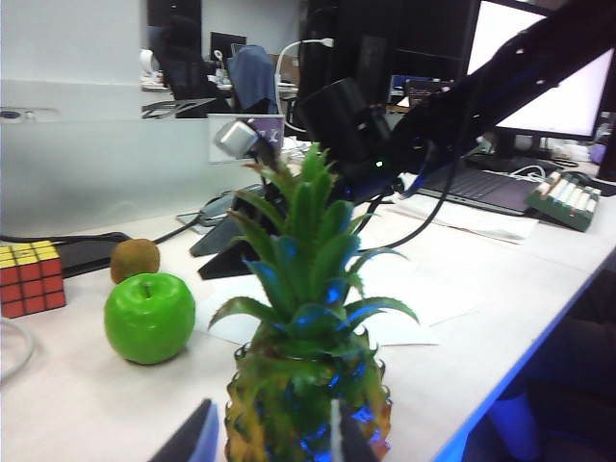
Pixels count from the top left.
How much more forward travel do the fingers need to be level with the pineapple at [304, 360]? Roughly is fine. Write numbers in words.
Answer: ten centimetres
What's the lateral misalignment of the puzzle cube relative to the jaws? Roughly is fine. Write numbers in words.
Answer: left twenty-eight centimetres
How far sideways must you move the gripper to be aligned with the apple at [150, 305]? Roughly is fine. Write numbers in words.
Answer: left thirteen centimetres
